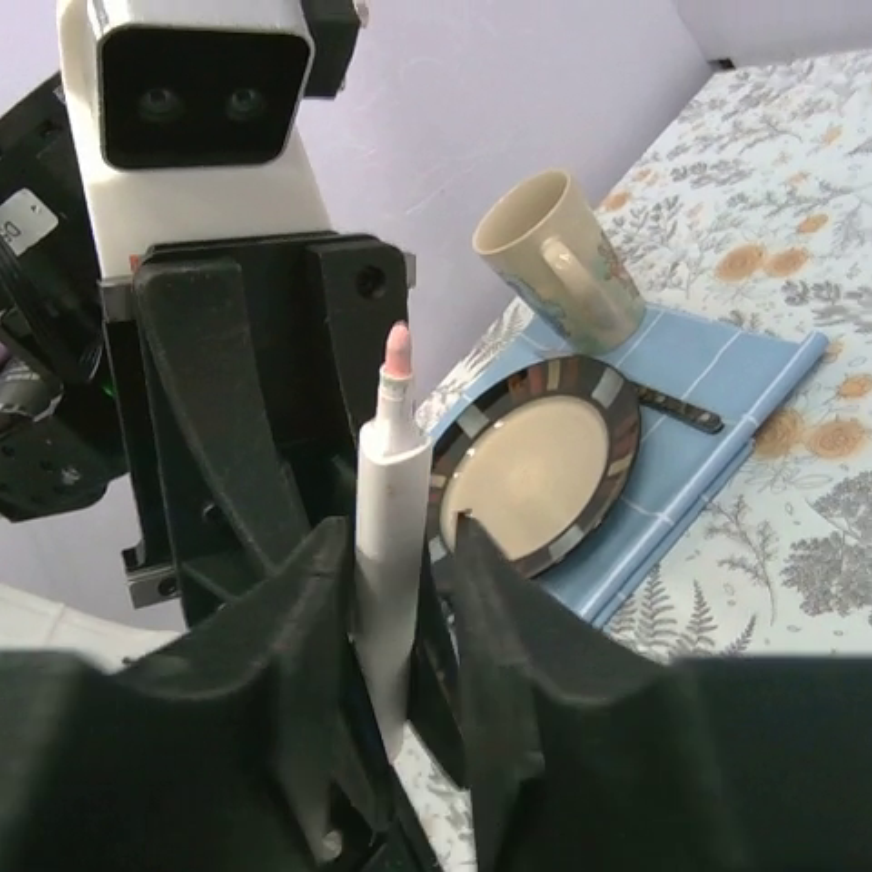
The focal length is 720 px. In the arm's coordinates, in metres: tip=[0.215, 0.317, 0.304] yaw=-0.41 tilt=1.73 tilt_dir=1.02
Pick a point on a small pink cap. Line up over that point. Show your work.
Small pink cap: pixel (396, 364)
Going straight down, the gripper lands at: (431, 560)
Offset right in the picture ≈ 0.032 m (measured in the arm's xy plane; from this camera angle, the point appears left of the landing spot)
Offset up in the picture ≈ -0.010 m (measured in the arm's xy plane; from this camera angle, the point appears above the landing spot)
Picture right, in the arm's axes = (cos(yaw), sin(yaw)) = (cos(-0.41), sin(-0.41)) = (0.917, -0.399)
Picture up, in the arm's axes = (-sin(yaw), cos(yaw)) = (0.399, 0.917)
Move = offset right * picture right + offset up * picture up = 0.032 * (0.917, -0.399) + (-0.010) * (0.399, 0.917) = (0.025, -0.022) m
Target = tip + move = (0.215, 0.317) + (0.025, -0.022) = (0.240, 0.295) m
Distance to move = sqrt(0.025^2 + (-0.022)^2) = 0.033 m
Lined up before the move (within 0.02 m)? 0.033 >= 0.02, so no
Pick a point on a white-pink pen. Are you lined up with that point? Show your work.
White-pink pen: pixel (393, 444)
Going straight down, the gripper lands at: (431, 560)
Offset right in the picture ≈ 0.023 m (measured in the arm's xy plane; from this camera angle, the point appears left of the landing spot)
Offset up in the picture ≈ -0.015 m (measured in the arm's xy plane; from this camera angle, the point appears above the landing spot)
Picture right, in the arm's axes = (cos(yaw), sin(yaw)) = (cos(-0.41), sin(-0.41)) = (0.917, -0.399)
Picture up, in the arm's axes = (-sin(yaw), cos(yaw)) = (0.399, 0.917)
Move = offset right * picture right + offset up * picture up = 0.023 * (0.917, -0.399) + (-0.015) * (0.399, 0.917) = (0.015, -0.023) m
Target = tip + move = (0.215, 0.317) + (0.015, -0.023) = (0.230, 0.294) m
Distance to move = sqrt(0.015^2 + (-0.023)^2) = 0.027 m
Lined up (within 0.02 m)? 0.027 >= 0.02, so no
